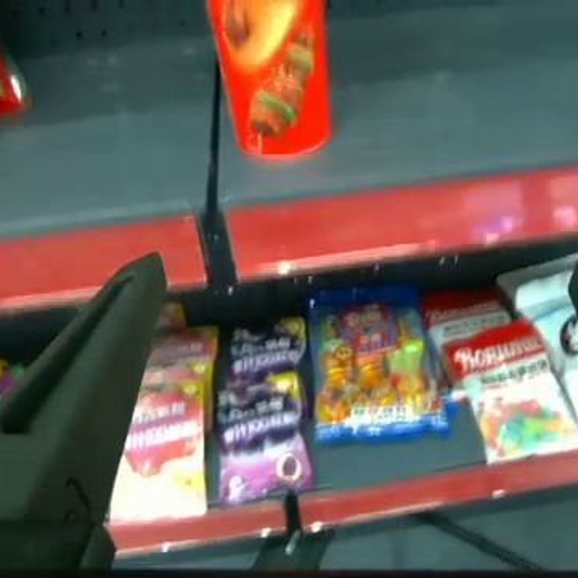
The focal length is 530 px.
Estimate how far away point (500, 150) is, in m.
0.33
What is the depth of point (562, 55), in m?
0.43
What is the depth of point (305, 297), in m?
0.76
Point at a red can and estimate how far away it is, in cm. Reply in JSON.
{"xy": [270, 31], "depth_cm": 28.4}
